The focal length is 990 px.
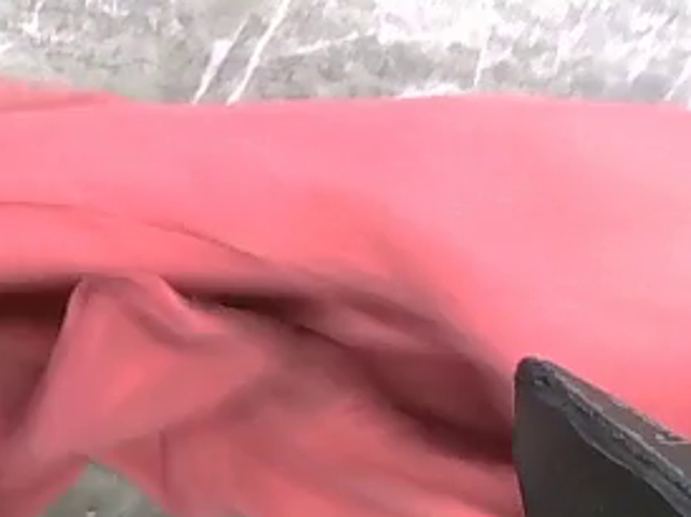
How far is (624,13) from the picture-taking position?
0.455 m

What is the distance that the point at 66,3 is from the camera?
33.3 centimetres

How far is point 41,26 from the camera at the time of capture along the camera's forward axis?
1.078 ft

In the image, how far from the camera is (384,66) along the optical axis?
0.394m

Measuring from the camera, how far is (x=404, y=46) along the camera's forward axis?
0.399 meters

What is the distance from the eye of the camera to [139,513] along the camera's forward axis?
0.346 metres

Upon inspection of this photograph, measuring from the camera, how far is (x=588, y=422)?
11.8 centimetres

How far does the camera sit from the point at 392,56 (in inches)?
15.57

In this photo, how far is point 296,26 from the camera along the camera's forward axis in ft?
1.232
